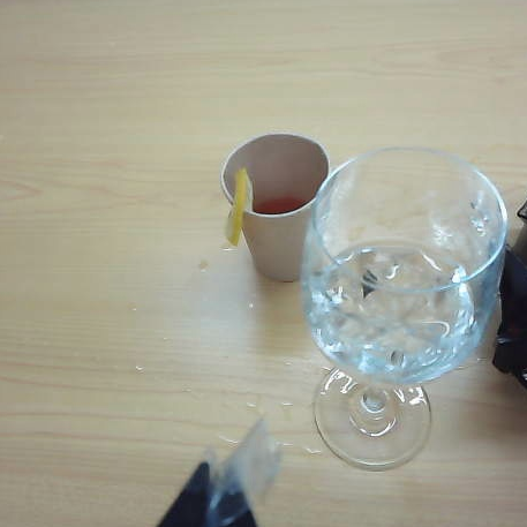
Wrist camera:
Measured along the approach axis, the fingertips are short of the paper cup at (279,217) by 23.7 cm.
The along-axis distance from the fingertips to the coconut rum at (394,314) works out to 10.3 cm.
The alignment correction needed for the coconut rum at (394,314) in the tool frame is 5.7 cm to the right and 3.0 cm down.
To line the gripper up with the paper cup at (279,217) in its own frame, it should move 1.6 cm to the right and 4.7 cm down.
